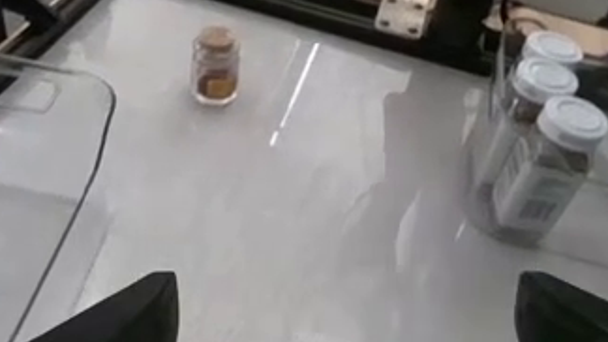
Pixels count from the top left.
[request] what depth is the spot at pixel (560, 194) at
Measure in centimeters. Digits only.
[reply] 42.8
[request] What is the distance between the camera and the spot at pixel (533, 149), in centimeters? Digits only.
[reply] 41.7
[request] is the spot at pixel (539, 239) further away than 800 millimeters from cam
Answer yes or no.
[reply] no
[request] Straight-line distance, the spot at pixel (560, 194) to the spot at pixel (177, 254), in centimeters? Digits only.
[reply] 27.3
